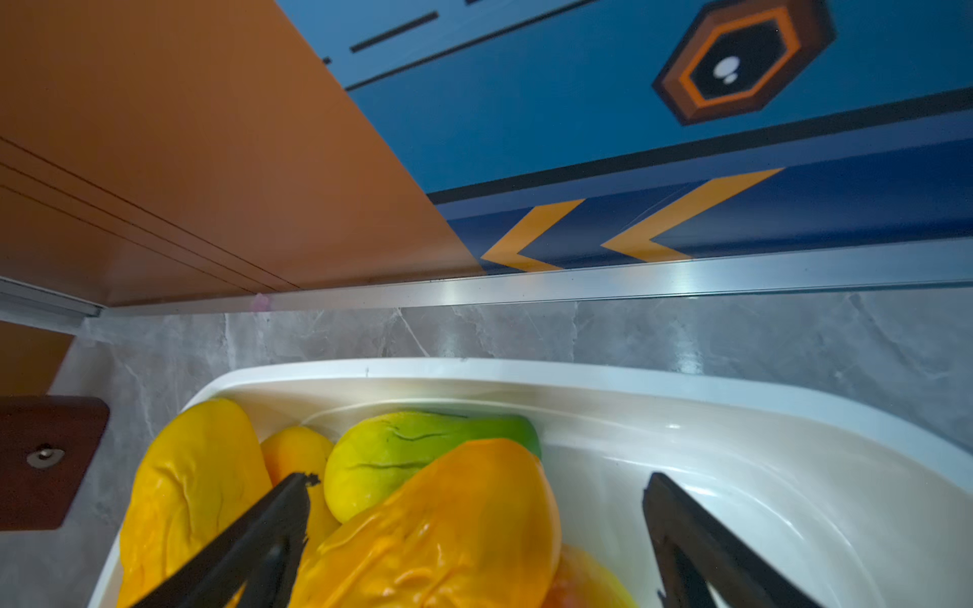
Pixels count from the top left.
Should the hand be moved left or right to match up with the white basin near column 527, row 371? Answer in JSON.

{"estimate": "right"}

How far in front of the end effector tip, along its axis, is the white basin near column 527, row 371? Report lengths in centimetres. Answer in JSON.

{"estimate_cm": 4.5}

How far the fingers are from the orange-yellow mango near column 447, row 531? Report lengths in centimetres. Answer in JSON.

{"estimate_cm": 2.4}

